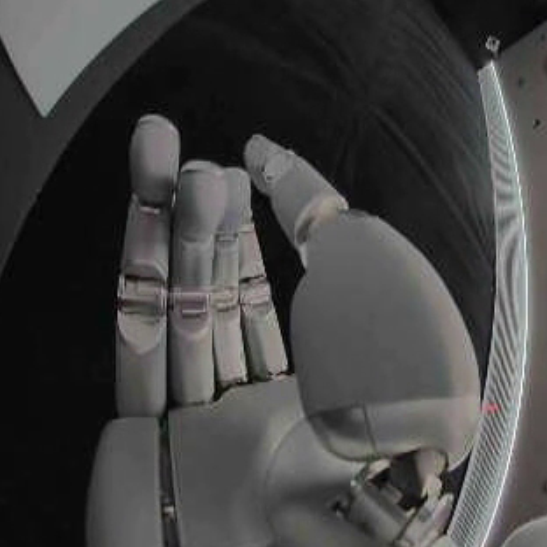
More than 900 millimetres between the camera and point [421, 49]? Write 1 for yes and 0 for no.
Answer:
1
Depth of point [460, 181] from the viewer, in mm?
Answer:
about 1094 millimetres
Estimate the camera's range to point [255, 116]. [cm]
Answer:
about 66.9 centimetres
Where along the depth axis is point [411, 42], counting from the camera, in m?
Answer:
about 1.110 metres
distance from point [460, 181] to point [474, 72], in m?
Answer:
about 1.853 metres
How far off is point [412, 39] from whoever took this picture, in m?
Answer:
about 1.127 metres
